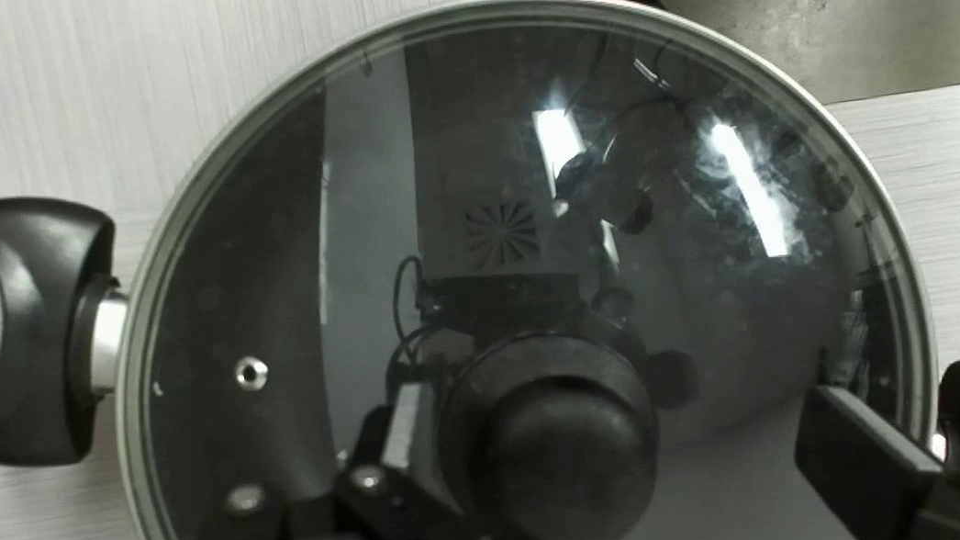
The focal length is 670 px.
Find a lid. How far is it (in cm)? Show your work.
Location: (540, 194)
Opposite edges: (136, 293), (918, 282)
Size in the image = √((918 − 136)² + (293 − 282)²) = 782 px
Physical size ≈ 22.7 cm
Depth = focal length × physical size / size in the image = 670 × 22.7 / 782 = 19.4 cm
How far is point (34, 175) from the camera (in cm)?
29.1
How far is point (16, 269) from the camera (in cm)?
20.1
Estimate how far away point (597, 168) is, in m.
0.184
